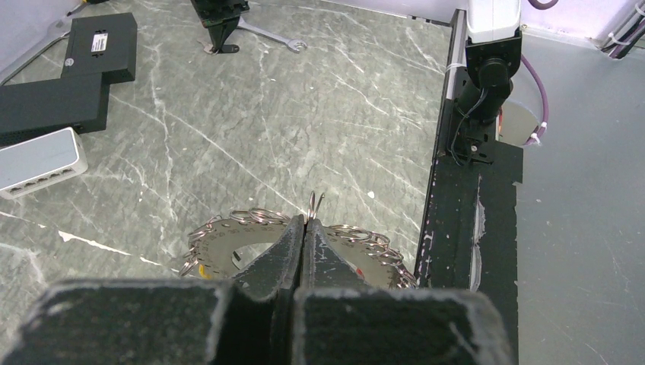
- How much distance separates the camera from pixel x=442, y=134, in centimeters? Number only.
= 50.2
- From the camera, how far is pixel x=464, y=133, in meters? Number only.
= 0.490
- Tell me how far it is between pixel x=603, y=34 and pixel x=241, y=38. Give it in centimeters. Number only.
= 69.4
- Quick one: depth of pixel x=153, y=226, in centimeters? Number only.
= 41.0
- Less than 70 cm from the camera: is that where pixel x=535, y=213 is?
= Yep
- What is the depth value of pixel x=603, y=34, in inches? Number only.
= 24.7
